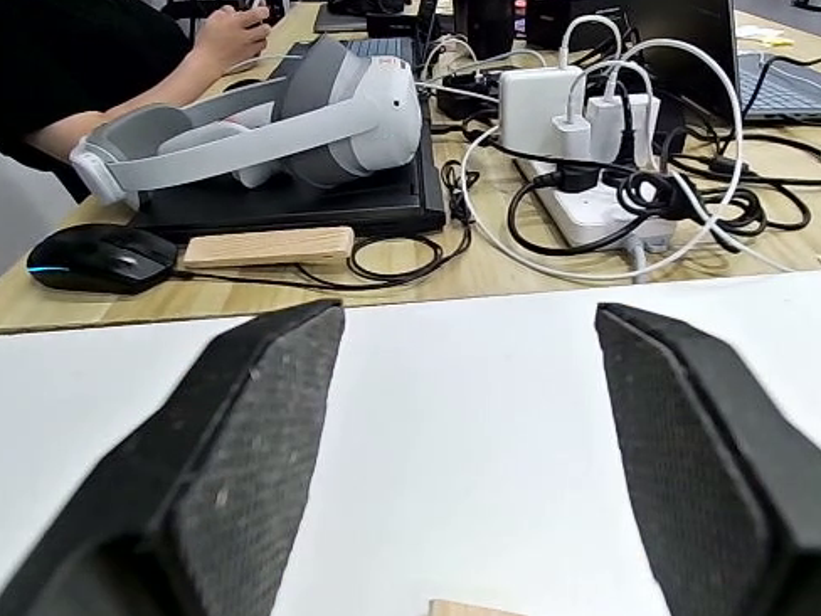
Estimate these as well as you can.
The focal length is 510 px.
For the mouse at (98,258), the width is 5.1 centimeters.
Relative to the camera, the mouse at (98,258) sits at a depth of 34.8 centimeters.
